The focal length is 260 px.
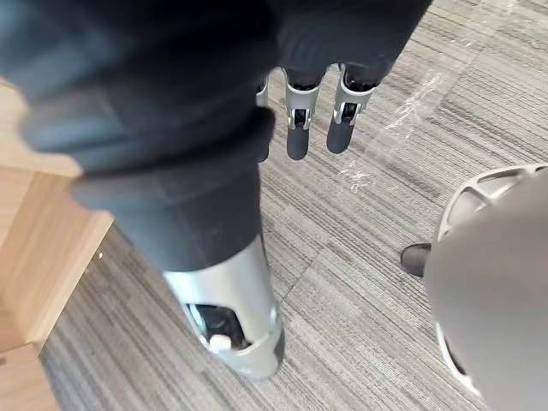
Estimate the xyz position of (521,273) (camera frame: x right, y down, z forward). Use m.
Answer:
(0.117, 0.027, 0.117)

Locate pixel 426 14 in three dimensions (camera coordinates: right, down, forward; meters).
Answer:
(0.339, -0.425, 0.542)

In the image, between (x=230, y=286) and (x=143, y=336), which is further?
(x=143, y=336)

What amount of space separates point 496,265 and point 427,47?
59.6cm

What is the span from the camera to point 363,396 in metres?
0.538

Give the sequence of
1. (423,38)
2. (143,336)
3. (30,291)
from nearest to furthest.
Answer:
(423,38)
(143,336)
(30,291)

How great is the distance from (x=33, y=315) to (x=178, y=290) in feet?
3.883

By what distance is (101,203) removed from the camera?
4.9 cm

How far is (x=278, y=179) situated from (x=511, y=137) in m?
0.457

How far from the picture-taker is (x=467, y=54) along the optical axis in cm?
50.8

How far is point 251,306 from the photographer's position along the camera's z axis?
0.071 m

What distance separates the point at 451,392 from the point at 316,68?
2.109 feet

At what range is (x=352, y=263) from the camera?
1.848 ft

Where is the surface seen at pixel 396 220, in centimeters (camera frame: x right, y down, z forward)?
(26.9, 1.0, 53.6)

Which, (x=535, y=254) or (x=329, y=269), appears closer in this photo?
(x=535, y=254)

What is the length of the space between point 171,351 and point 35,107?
2.716ft

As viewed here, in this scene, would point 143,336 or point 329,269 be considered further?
point 143,336

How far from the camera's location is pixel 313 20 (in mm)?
64

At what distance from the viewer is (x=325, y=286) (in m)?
0.582

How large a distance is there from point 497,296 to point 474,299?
0.040 ft

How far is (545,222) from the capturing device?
118 mm

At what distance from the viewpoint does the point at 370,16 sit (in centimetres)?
6.8

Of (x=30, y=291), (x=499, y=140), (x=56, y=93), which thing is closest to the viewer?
(x=56, y=93)
